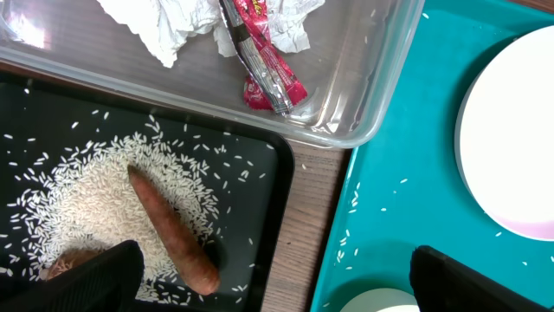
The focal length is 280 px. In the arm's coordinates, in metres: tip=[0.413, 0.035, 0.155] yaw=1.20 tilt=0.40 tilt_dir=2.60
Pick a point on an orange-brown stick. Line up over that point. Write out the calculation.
Orange-brown stick: at (196, 269)
Spot straight below the gripper: (265, 182)
Error right in the picture ≈ -0.056 m
Error up in the picture ≈ -0.067 m
Picture right, in the arm's axes = (cos(yaw), sin(yaw)) = (cos(1.20), sin(1.20)) = (0.362, 0.932)
Picture up, in the arm's axes = (-sin(yaw), cos(yaw)) = (-0.932, 0.362)
Move = error right × picture right + error up × picture up = -0.056 × (0.362, 0.932) + (-0.067) × (-0.932, 0.362) = (0.042, -0.076) m
New position = tip + move = (0.413, 0.035) + (0.042, -0.076) = (0.455, -0.041) m
Length of the move = √(0.042² + (-0.076)²) = 0.087 m
Lined up before moving (within 0.02 m)? 0.087 ≥ 0.02, so no
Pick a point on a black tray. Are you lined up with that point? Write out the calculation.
Black tray: at (39, 113)
Spot straight below the gripper: (265, 182)
Error right in the picture ≈ -0.191 m
Error up in the picture ≈ 0.060 m
Picture right, in the arm's axes = (cos(yaw), sin(yaw)) = (cos(1.20), sin(1.20)) = (0.362, 0.932)
Picture up, in the arm's axes = (-sin(yaw), cos(yaw)) = (-0.932, 0.362)
Move = error right × picture right + error up × picture up = -0.191 × (0.362, 0.932) + 0.060 × (-0.932, 0.362) = (-0.125, -0.156) m
New position = tip + move = (0.413, 0.035) + (-0.125, -0.156) = (0.288, -0.121) m
Length of the move = √((-0.125)² + (-0.156)²) = 0.200 m
Lined up (within 0.02 m)? 0.200 ≥ 0.02, so no
